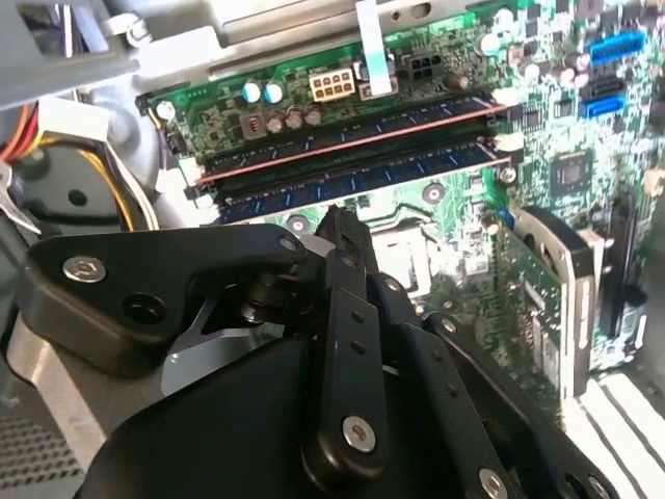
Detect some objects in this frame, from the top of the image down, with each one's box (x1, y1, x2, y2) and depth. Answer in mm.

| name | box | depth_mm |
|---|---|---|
| green expansion card | [144, 0, 665, 414] | 171 |
| blue RAM stick | [589, 31, 645, 67] | 182 |
| blue RAM stick | [206, 97, 505, 181] | 179 |
| blue RAM stick | [217, 138, 511, 224] | 185 |

